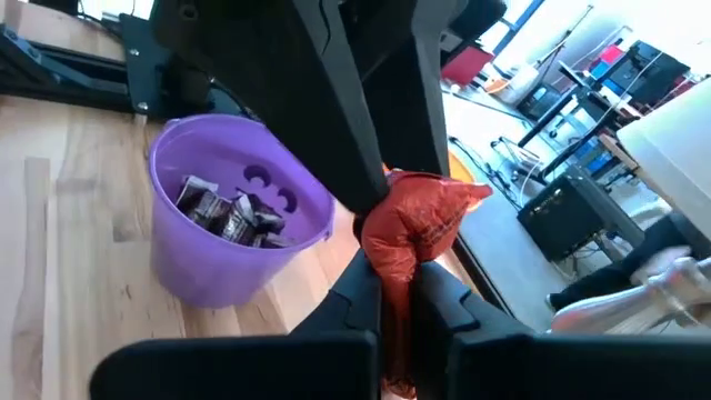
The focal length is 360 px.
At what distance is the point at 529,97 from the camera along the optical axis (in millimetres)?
5053

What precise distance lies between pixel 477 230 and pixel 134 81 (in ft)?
7.966

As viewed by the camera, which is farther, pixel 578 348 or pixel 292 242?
pixel 292 242

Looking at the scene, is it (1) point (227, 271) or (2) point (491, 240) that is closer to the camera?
(1) point (227, 271)

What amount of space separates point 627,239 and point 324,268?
2.991m

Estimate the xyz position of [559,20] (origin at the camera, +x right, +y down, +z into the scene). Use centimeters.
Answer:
(253.1, -233.6, 463.1)

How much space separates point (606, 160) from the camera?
126.61 inches

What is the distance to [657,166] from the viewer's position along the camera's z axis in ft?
0.795

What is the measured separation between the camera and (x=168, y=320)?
0.968 ft

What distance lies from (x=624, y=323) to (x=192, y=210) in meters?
0.397

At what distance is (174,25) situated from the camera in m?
0.095

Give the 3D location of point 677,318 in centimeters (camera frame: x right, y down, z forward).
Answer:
(27.6, 10.3, 31.6)

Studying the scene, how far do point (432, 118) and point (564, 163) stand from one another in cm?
402.3

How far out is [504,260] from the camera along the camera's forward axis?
8.164ft

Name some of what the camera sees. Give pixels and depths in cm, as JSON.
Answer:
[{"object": "purple cup", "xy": [239, 222], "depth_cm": 30.2}, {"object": "orange-red candy", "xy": [413, 227], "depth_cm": 8.1}]

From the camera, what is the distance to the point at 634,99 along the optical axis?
307.0 cm

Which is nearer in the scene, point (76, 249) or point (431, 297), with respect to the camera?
point (431, 297)

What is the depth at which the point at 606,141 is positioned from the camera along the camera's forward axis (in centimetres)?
291.0
